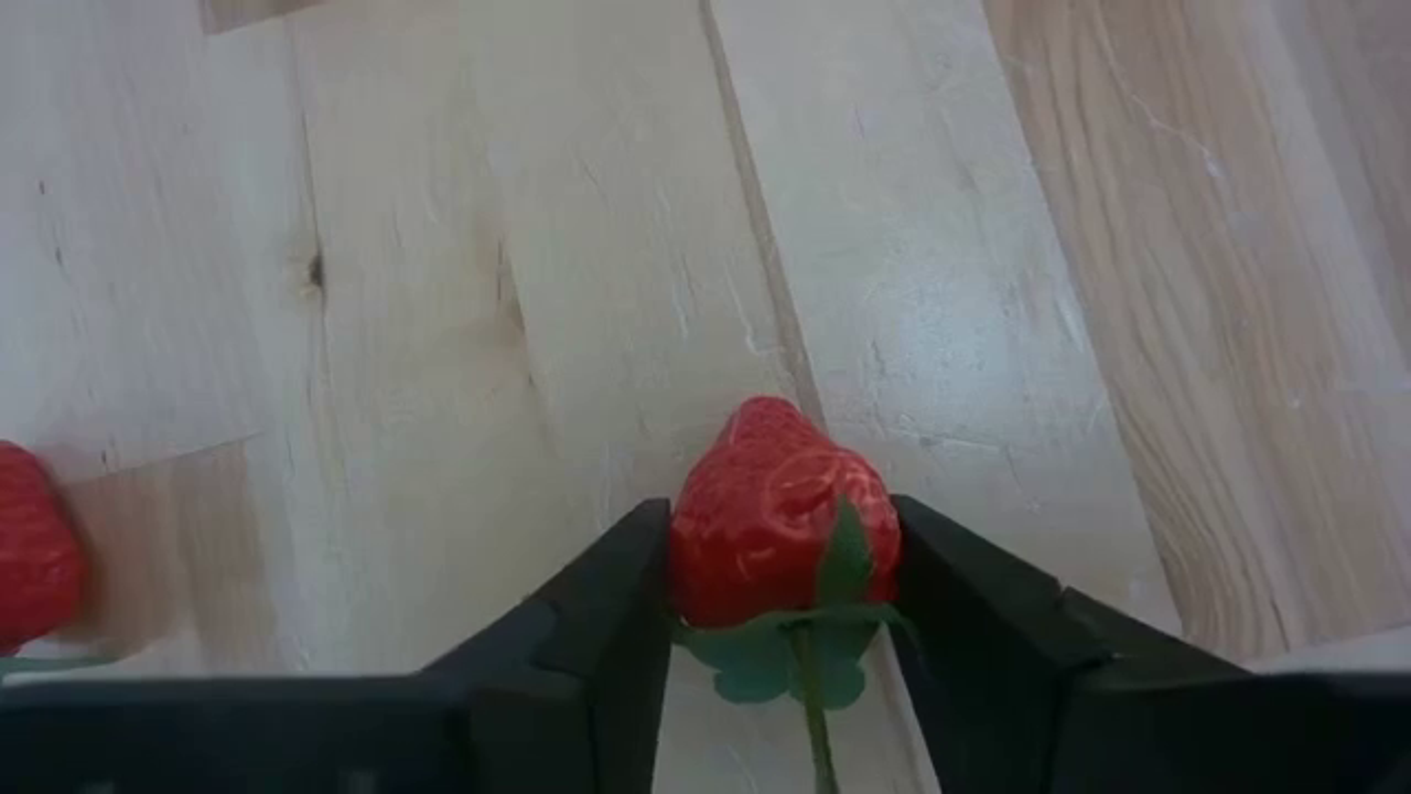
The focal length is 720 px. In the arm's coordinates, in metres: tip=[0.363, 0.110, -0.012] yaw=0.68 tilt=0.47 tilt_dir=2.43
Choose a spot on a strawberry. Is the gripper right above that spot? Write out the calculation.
Strawberry: at (777, 526)
Spot straight below the gripper: (778, 523)
Gap right in the picture ≈ -0.001 m
Gap up in the picture ≈ 0.002 m
Picture right, in the arm's axes = (cos(yaw), sin(yaw)) = (cos(0.68), sin(0.68)) = (0.778, 0.629)
Picture up, in the arm's axes = (-sin(yaw), cos(yaw)) = (-0.629, 0.778)
Move = gap right × picture right + gap up × picture up = -0.001 × (0.778, 0.629) + 0.002 × (-0.629, 0.778) = (-0.002, 0.001) m
Goal = tip + move = (0.363, 0.110) + (-0.002, 0.001) = (0.361, 0.111) m
Length of the move = √((-0.002)² + 0.001²) = 0.002 m
Lined up (within 0.02 m)? 0.002 < 0.02, so yes
